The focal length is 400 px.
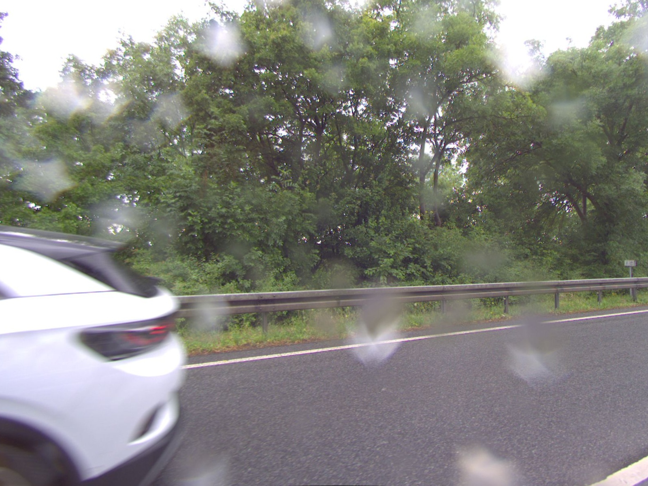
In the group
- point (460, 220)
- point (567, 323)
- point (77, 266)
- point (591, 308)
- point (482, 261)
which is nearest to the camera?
point (77, 266)

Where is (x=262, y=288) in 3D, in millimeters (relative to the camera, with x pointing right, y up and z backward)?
(-351, -251, -2292)

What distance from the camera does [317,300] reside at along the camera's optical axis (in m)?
6.89

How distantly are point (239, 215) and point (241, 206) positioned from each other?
25 cm

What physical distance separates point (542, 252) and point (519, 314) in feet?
21.7

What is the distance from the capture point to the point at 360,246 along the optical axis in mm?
10692

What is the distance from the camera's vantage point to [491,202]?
15.0 m

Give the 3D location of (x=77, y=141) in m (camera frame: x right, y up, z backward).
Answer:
(-9.38, 3.72, -15.66)

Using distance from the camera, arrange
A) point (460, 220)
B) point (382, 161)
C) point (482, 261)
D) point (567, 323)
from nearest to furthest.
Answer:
point (567, 323), point (482, 261), point (382, 161), point (460, 220)

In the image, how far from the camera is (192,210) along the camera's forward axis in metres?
8.98

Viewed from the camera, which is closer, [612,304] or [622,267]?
[612,304]

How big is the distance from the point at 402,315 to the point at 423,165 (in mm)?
6275

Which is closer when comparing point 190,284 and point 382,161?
point 190,284

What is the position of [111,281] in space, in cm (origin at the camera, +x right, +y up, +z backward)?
(-109, -19, -209)

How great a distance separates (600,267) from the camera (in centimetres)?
1518

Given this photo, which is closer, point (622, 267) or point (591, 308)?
point (591, 308)

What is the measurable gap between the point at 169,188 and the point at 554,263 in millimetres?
14613

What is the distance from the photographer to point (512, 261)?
13418 millimetres

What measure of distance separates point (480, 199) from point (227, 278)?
15.1m

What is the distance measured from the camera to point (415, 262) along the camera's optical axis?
1165 cm

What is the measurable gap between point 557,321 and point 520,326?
3.87 ft

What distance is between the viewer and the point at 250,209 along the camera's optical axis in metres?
9.55

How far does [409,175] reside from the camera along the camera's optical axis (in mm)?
13876
